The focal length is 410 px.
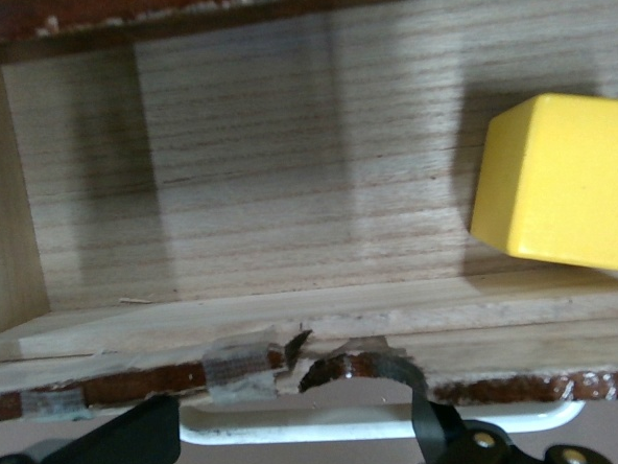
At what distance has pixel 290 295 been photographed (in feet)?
0.576

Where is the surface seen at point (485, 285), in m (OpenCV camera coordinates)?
(0.069, 0.021, 0.155)

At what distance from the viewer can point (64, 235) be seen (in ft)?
0.635

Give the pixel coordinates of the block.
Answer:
(570,182)

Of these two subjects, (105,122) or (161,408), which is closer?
(161,408)

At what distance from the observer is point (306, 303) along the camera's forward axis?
156 millimetres

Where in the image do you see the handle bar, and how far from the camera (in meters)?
(376, 421), 0.202 meters

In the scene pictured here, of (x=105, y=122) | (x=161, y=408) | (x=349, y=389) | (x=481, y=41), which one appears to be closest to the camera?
(x=161, y=408)

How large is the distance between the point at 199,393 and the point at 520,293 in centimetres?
11.2

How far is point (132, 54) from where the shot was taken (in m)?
0.179

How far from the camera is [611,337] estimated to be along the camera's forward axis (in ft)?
0.379

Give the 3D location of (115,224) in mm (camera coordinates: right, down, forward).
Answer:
(-90, -4, 190)

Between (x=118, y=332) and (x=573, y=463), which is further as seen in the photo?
(x=118, y=332)

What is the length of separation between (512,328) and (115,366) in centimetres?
12.7

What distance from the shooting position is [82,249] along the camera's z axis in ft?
0.634

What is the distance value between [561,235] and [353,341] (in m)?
0.074

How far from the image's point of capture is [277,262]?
184 mm

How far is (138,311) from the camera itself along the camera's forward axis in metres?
0.176

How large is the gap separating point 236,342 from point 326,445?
0.231m
